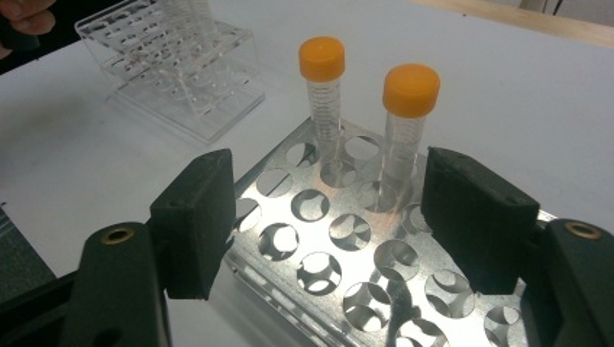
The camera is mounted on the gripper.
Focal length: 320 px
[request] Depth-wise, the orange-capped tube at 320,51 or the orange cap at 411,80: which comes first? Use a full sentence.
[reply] In this photo, of the orange-capped tube at 320,51 and the orange cap at 411,80, the one closer to the camera is the orange cap.
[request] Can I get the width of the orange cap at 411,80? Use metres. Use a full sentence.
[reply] Measured across, the orange cap at 411,80 comes to 0.019 m.
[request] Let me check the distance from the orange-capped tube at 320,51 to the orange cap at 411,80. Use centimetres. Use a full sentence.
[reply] The orange-capped tube at 320,51 and the orange cap at 411,80 sit about 4.3 cm from each other.
